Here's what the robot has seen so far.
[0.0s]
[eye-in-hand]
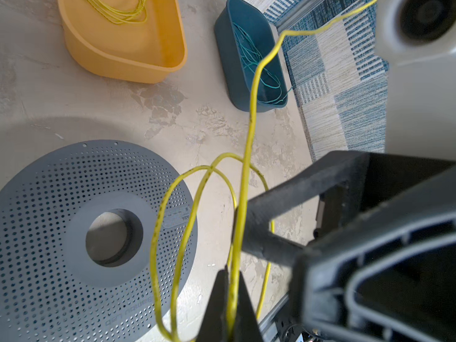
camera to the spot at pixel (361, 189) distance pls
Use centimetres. roughly 10.9 centimeters
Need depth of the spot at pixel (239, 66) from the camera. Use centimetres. roughly 43.3 centimeters
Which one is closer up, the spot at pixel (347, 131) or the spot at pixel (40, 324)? the spot at pixel (40, 324)
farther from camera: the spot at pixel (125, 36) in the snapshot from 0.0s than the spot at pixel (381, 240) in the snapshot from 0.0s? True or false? true
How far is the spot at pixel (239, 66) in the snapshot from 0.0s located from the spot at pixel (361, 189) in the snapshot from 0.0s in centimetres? roughly 39.3 centimeters
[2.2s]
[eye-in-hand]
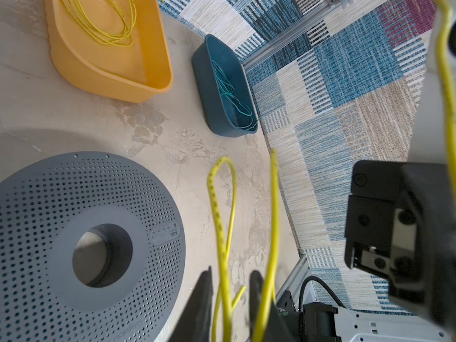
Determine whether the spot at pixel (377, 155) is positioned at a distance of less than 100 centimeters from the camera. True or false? true
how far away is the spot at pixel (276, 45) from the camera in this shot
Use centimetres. roughly 77.1 centimeters
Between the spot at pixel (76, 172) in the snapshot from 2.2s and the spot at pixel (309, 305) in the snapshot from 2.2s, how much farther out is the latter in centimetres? roughly 24.6 centimeters
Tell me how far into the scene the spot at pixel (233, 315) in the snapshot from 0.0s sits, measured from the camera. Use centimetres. roughly 7.2 centimeters
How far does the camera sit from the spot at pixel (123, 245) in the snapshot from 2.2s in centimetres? roughly 24.7 centimeters
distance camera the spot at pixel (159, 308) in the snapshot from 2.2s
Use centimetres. roughly 23.9 centimeters
